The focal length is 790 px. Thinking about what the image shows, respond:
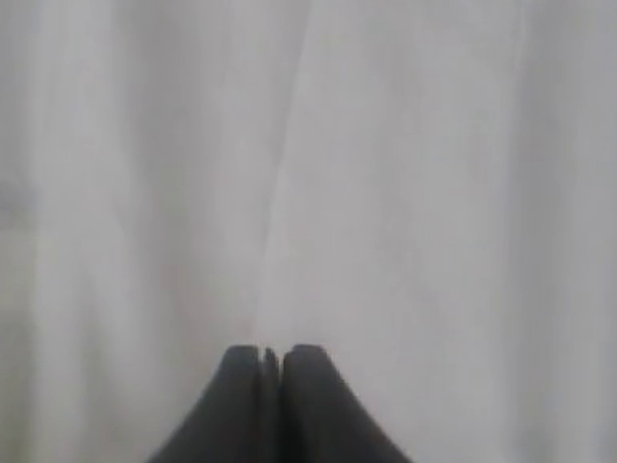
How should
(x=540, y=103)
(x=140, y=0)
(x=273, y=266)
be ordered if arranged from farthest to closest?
1. (x=540, y=103)
2. (x=273, y=266)
3. (x=140, y=0)

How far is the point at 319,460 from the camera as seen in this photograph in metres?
0.082

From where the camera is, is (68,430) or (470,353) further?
(470,353)

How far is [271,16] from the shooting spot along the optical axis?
693 millimetres

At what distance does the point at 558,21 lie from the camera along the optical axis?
0.783 metres

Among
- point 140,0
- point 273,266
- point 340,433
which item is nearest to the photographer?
point 340,433

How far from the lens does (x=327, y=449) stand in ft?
0.276

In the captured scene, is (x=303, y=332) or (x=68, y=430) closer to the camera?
(x=68, y=430)

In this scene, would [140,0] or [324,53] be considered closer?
[140,0]

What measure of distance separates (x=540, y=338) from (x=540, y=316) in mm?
23

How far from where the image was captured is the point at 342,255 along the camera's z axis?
0.738 m

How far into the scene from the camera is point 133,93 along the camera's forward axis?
660 millimetres

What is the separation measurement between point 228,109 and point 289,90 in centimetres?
5.9

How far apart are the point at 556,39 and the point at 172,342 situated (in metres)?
0.471

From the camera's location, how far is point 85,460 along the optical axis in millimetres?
673

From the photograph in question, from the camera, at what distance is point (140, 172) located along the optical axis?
66.9 cm

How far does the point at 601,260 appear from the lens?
83.4cm

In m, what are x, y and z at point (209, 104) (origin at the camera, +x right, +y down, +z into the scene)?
(-0.087, -0.110, 0.684)

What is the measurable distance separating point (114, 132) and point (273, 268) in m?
0.184

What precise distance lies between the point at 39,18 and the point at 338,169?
0.287 m

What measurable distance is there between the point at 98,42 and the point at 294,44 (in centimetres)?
17.0

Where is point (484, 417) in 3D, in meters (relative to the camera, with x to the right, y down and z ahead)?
(0.177, 0.187, 0.805)

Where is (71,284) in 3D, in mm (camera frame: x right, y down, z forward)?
(-198, 44, 656)
